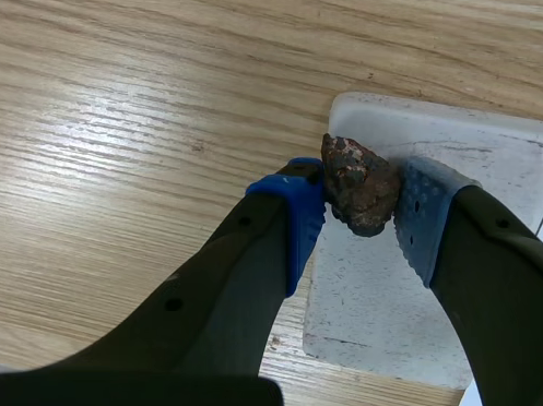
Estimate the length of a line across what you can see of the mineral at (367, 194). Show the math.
Real size: about 2.5 cm
Edge pixels: (323, 169), (393, 209)
Apparent size = sqrt((393 - 323)^2 + (209 - 169)^2) = 81 px
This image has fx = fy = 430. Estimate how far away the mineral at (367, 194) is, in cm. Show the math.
Distance from the camera = focal length * real size / apparent size = 430 * 2.5 / 81 = 13.3 cm
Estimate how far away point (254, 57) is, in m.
0.121
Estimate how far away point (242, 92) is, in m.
0.127
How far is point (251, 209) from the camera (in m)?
0.106
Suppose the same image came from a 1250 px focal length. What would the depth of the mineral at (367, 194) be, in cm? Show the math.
Distance from the camera = focal length * real size / apparent size = 1250 * 2.5 / 81 = 38.6 cm
